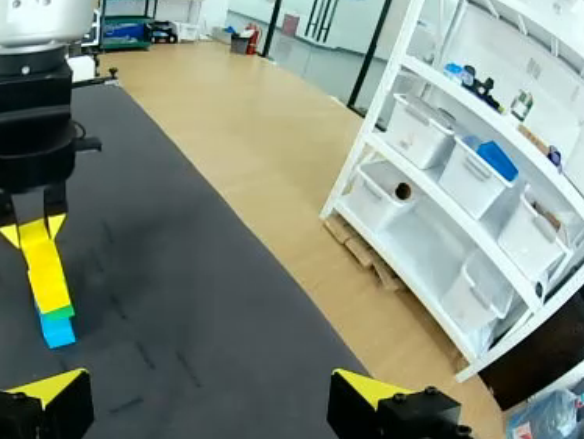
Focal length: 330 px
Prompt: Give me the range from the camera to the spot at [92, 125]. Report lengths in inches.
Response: The depth is 22.1 inches.

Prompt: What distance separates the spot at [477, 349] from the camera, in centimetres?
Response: Its depth is about 126.9 centimetres.

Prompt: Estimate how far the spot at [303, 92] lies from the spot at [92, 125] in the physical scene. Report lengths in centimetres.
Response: Estimated: 284.6 centimetres.

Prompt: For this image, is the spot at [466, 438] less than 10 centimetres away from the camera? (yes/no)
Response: Yes

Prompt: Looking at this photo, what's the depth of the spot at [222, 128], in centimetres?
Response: It's roughly 212.6 centimetres from the lens.

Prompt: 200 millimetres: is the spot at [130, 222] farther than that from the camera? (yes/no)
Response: Yes

